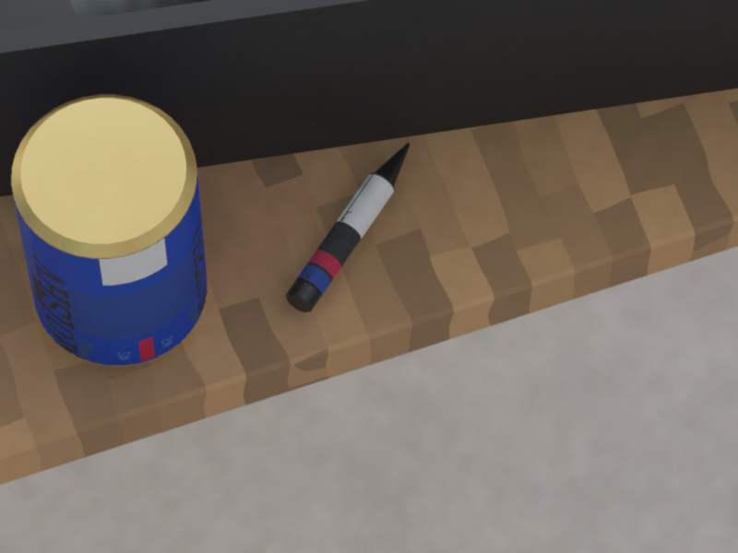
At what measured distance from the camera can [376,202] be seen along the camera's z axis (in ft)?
4.674

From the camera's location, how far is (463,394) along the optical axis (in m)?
2.428

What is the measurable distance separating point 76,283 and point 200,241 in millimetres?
60

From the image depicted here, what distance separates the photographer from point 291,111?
1.414 m

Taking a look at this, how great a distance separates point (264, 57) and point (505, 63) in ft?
0.354

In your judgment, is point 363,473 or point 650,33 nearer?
point 650,33

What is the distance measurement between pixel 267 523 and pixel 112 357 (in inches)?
39.50

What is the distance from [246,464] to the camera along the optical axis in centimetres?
240.2

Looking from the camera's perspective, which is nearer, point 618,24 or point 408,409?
point 618,24

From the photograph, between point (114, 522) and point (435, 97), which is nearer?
point (435, 97)

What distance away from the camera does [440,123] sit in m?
1.446

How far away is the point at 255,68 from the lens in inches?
54.20

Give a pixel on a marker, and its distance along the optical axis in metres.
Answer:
(345, 234), 1.416 metres

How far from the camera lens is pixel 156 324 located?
4.500ft

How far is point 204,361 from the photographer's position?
4.603ft

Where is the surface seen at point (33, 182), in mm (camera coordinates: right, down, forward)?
(-133, -38, 1316)

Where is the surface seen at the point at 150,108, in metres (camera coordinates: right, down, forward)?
(-0.088, -0.068, 1.333)

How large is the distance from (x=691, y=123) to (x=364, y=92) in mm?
151
